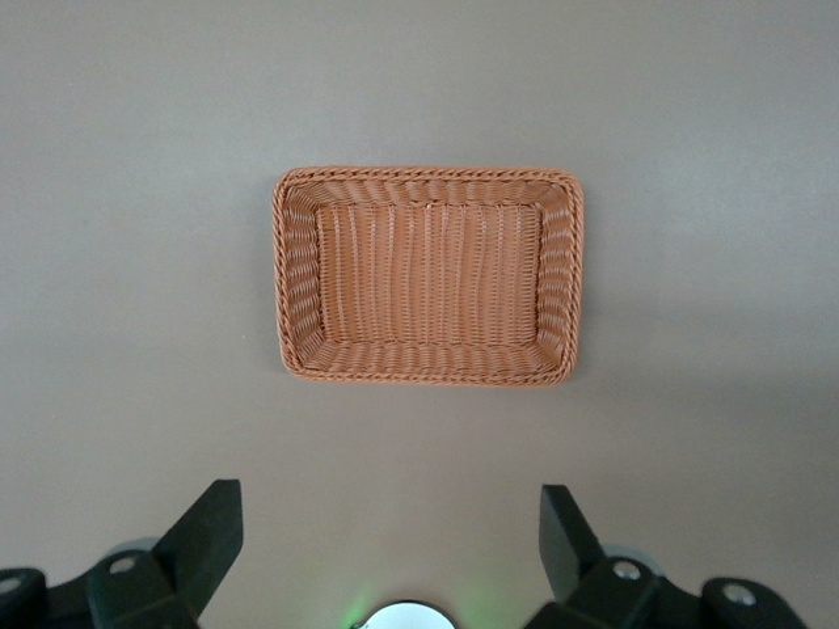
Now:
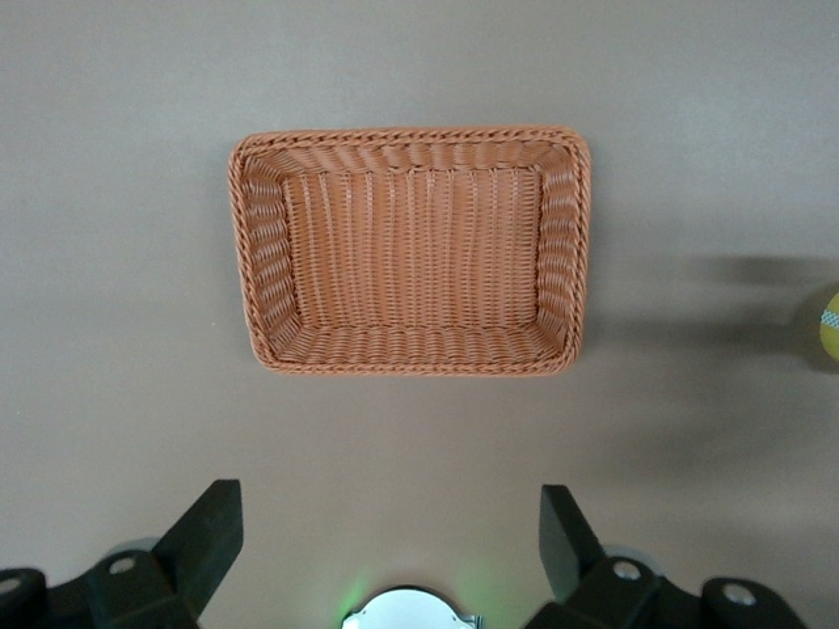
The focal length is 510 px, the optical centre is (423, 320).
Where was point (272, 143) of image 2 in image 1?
[311, 176]
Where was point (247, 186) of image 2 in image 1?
[287, 212]
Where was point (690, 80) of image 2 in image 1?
[667, 137]
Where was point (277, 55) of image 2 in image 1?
[318, 106]
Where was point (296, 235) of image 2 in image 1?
[325, 258]
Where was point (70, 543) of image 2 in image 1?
[86, 547]
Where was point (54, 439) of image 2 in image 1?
[84, 442]
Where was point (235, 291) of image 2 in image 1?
[267, 305]
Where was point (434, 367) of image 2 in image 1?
[444, 377]
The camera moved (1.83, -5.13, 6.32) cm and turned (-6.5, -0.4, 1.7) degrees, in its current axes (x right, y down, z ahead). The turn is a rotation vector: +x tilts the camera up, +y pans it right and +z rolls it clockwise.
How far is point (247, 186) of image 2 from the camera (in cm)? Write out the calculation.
Match in image 1: (287, 212)
Lens distortion: small
Without the rotation = (287, 212) rotated by (6.5, 0.4, -1.7) degrees = (283, 154)
Shift in x = 283 - 247 = 36 px
Pixels from centre = 283 - 423 = -140 px
Depth = (focal length · move right - pixels from centre · move ahead) / shift = (510 · 1.83 - (-140) · 6.32) / 36 = (933.3 - (-884.8)) / 36 = 1818.1 / 36 = 50.5 cm
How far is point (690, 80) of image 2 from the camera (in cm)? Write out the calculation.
Match in image 1: (667, 137)
Lens distortion: small
Without the rotation = (667, 137) rotated by (6.5, 0.4, -1.7) degrees = (677, 60)
Shift in y = 60 - 80 = -20 px
Pixels from centre = 60 - 320 = -260 px
Depth = (focal length · move down - pixels from centre · move ahead) / shift = (510 · (-5.13) - (-260) · 6.32) / (-20) = (-2616.3 - (-1643.2)) / (-20) = -973.1 / (-20) = 48.7 cm
